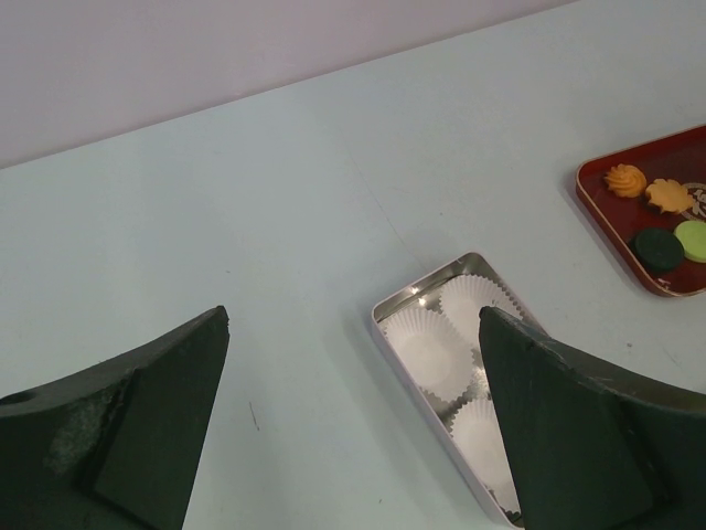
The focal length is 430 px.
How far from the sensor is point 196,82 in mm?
511

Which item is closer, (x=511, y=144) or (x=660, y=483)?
(x=660, y=483)

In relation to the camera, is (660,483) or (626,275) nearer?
(660,483)

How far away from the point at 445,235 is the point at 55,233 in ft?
1.36

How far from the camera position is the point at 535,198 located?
0.46 metres

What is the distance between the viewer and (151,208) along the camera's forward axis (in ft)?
1.54

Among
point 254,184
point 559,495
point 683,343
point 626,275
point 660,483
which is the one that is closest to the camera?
point 660,483

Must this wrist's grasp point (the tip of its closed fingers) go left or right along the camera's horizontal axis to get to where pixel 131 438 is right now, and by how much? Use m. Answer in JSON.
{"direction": "left", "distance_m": 0.044}

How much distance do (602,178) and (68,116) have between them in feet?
1.97

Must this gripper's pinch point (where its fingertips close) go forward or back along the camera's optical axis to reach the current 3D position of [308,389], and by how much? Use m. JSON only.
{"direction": "forward", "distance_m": 0.223}

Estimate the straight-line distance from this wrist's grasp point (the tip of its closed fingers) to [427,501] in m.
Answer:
0.25

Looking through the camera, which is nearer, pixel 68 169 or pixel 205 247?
pixel 205 247

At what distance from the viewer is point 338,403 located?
0.37 meters

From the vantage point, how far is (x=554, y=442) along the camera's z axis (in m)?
0.09

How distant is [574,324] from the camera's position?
1.283 ft

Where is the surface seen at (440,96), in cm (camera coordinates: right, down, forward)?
(10.4, -21.4, 53.3)

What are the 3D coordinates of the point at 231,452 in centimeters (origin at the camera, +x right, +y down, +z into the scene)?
(-10.3, 15.0, 35.1)

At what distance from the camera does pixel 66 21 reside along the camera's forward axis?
410mm

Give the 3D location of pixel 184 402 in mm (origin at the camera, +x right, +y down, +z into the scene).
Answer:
(-46, 35, 113)

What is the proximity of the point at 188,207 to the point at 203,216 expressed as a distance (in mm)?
24

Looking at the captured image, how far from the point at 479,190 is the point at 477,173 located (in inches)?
0.90

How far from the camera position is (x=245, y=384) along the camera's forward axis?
376 millimetres

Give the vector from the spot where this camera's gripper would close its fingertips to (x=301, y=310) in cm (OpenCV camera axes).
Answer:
(-5.0, 2.2, 25.7)

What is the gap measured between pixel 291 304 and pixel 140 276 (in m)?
0.16

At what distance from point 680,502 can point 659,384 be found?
26 millimetres

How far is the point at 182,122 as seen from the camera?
52.7 cm

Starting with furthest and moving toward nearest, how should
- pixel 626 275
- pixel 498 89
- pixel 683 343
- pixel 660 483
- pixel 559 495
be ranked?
pixel 498 89 → pixel 626 275 → pixel 683 343 → pixel 559 495 → pixel 660 483
